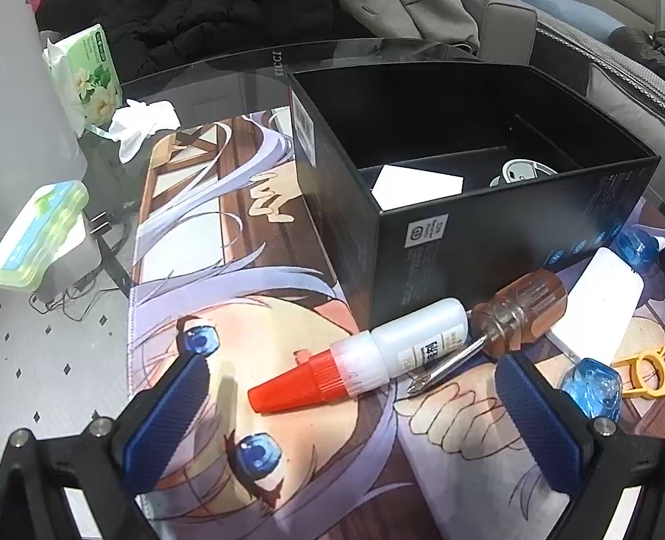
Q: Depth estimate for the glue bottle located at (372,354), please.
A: 11.7 centimeters or so.
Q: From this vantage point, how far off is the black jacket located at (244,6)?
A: 59.1 centimeters.
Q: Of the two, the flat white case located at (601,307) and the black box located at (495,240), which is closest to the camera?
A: The black box is nearer the lens.
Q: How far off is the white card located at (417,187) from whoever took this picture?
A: Somewhere near 16.1 centimeters.
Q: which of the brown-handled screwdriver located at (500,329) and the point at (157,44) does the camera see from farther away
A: My answer is the point at (157,44).
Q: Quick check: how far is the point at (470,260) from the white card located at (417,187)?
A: About 5.9 centimeters.
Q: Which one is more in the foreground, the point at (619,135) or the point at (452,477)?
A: The point at (452,477) is closer to the camera.
